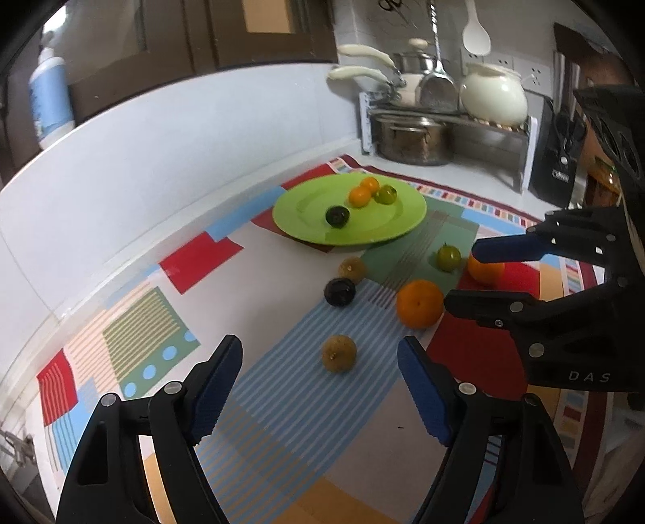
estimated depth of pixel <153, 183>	10.5 in.
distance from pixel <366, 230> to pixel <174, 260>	10.5 in.
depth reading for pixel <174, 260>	12.1 in.
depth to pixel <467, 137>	21.0 in.
